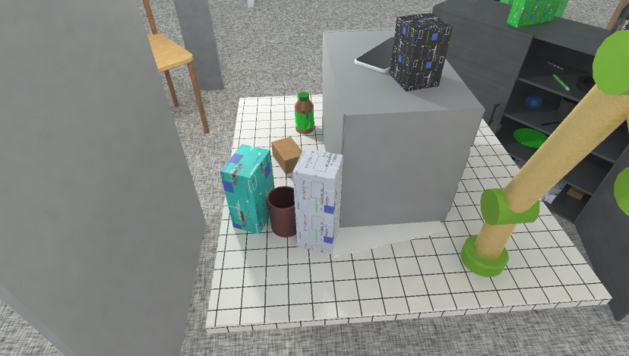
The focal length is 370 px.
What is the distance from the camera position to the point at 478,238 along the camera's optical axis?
28.18 inches

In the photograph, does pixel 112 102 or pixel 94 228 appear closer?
pixel 94 228

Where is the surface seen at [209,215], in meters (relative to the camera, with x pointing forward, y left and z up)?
(1.675, 0.472, -0.167)

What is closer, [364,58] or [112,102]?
[364,58]

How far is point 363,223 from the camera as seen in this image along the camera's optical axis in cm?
81.7

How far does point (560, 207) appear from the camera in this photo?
167.3 centimetres

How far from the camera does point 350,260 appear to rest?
76.0 centimetres

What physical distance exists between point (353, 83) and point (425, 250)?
1.222 feet

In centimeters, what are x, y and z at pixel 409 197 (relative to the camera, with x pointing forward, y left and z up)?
(77.3, -19.8, -4.1)

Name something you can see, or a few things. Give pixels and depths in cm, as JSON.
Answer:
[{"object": "box", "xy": [286, 153], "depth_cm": 94.1}, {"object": "mug", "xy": [282, 215], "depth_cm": 75.8}]

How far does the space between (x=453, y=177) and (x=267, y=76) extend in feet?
6.943

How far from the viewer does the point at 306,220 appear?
0.717 metres

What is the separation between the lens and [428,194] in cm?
77.1

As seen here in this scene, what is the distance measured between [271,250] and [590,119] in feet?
1.911

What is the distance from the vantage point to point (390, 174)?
2.371 ft

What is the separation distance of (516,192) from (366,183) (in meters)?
0.262

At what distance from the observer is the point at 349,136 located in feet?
2.141

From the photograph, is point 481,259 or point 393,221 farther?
point 393,221
